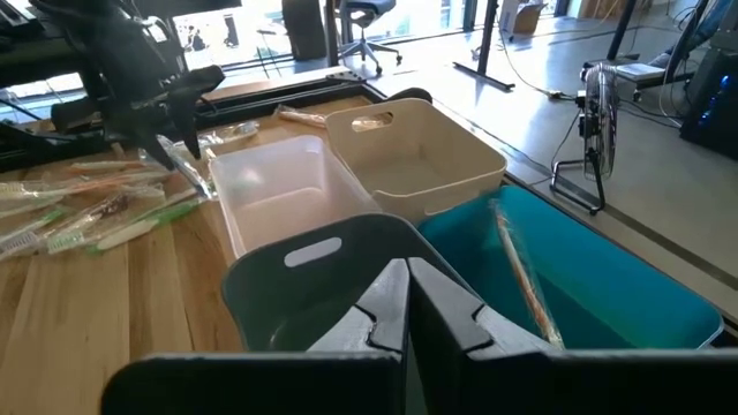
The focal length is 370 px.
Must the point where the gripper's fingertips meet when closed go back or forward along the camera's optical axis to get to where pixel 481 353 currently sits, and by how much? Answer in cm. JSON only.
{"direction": "back", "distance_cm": 5.2}

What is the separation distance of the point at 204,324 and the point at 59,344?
0.373 feet

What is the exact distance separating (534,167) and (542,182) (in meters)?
0.150

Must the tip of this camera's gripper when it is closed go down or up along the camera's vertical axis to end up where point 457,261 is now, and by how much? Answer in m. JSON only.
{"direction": "down", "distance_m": 0.034}

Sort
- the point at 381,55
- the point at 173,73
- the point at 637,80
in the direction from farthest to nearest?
the point at 381,55 → the point at 637,80 → the point at 173,73

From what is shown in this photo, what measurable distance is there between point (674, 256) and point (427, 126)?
153.9cm

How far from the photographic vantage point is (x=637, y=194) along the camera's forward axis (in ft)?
5.994

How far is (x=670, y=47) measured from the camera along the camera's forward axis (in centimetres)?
326.2

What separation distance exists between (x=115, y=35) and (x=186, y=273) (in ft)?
0.794

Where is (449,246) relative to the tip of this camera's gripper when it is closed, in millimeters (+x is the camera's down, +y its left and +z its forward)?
(18, -55, 235)

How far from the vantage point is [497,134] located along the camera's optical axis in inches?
92.34

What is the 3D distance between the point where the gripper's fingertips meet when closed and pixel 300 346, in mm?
215

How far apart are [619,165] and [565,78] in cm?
130.5

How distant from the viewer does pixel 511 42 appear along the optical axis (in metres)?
3.834

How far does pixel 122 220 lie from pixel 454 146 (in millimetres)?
382

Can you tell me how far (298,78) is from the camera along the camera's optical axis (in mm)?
736

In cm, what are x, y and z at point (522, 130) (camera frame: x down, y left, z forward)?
(-48.3, -92.8, 237.9)

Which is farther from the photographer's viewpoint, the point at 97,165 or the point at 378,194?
the point at 97,165

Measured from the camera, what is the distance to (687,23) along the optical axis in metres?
2.617

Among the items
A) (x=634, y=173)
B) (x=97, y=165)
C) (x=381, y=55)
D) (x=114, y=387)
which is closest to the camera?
(x=114, y=387)

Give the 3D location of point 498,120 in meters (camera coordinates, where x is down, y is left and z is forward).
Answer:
(-0.575, -0.810, 2.494)

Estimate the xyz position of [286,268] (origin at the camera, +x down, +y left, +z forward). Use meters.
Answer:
(0.047, 0.069, 0.285)

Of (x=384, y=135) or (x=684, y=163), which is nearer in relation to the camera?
(x=384, y=135)

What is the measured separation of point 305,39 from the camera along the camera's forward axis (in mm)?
3204

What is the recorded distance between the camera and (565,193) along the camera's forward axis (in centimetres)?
184.0

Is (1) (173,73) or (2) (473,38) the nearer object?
(1) (173,73)

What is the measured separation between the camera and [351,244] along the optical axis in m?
0.303
